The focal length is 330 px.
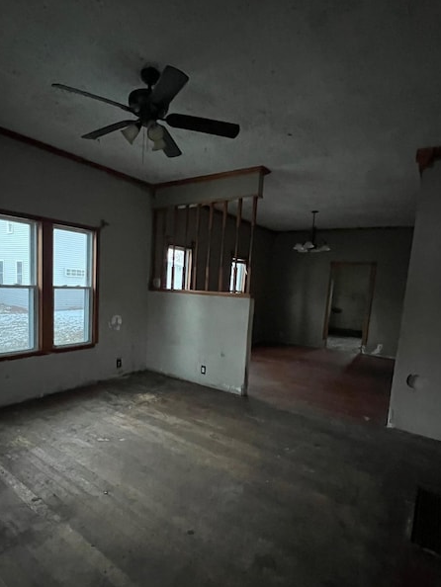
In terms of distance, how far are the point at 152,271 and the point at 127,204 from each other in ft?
3.48

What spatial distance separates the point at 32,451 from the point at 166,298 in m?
2.88

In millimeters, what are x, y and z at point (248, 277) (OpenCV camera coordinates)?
(334, -183, 4423)

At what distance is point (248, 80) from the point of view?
2.49 meters

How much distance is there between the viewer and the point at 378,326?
25.5ft

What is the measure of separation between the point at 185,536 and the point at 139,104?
2762 millimetres

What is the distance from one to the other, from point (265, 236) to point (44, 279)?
5934mm

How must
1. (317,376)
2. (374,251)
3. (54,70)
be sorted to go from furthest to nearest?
(374,251), (317,376), (54,70)

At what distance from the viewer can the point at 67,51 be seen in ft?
7.15

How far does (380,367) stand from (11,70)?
22.4 feet

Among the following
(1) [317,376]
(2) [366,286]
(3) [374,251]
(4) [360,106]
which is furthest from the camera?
(2) [366,286]

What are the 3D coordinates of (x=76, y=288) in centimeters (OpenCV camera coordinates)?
(-186, -5, 411)

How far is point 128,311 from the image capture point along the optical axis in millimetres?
4831

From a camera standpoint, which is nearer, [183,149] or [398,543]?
[398,543]

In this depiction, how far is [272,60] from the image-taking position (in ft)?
7.49

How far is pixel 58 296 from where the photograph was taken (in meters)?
3.89

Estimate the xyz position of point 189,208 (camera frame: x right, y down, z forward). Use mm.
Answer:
(-495, -1226, 5020)

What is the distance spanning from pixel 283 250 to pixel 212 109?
6183 mm

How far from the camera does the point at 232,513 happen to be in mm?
2020

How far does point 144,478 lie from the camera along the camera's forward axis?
89.8 inches

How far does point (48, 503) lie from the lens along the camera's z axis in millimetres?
1910

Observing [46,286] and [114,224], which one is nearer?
[46,286]
